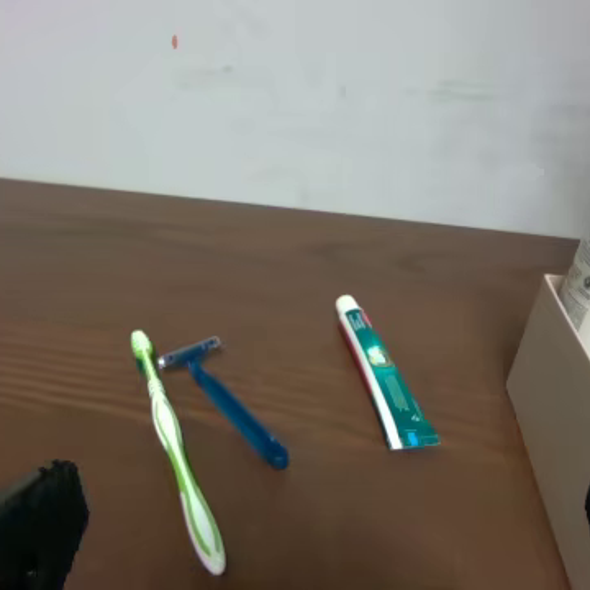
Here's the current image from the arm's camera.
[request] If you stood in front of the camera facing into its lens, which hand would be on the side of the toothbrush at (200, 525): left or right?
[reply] right
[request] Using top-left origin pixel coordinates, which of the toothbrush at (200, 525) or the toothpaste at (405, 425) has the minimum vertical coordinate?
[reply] the toothpaste
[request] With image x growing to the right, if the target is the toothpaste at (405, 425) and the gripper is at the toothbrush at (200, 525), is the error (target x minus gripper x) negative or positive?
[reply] positive
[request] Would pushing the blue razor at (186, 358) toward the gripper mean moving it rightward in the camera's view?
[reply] yes
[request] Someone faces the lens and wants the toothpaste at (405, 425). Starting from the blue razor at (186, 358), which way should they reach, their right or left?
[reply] left
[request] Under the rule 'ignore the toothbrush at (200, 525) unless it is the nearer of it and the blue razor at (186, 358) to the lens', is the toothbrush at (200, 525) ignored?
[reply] no
